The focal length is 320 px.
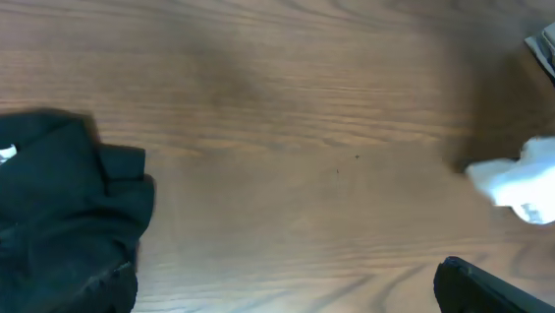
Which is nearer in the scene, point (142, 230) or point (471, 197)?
point (142, 230)

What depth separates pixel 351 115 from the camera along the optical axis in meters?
0.47

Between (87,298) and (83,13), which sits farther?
(83,13)

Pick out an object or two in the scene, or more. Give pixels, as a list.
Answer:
- white t-shirt (546, 181)

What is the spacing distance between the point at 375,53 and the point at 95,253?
46.9 cm

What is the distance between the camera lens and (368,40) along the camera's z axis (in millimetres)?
516

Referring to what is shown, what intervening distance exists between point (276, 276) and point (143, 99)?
280mm

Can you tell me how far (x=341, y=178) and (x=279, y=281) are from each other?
16.0 centimetres

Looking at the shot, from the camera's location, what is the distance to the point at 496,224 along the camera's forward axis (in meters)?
0.48

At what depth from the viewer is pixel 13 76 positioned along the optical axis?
38.8 cm

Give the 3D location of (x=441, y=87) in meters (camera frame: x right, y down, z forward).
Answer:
(0.275, -0.116, 0.525)

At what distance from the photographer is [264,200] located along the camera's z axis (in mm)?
416

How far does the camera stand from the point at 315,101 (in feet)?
1.53

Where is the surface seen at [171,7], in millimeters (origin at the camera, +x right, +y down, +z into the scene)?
(-149, -210, 455)

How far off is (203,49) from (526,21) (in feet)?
2.06

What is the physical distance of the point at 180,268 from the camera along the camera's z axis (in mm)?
375

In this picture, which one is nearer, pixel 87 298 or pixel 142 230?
pixel 87 298

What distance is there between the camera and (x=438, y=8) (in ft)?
1.86
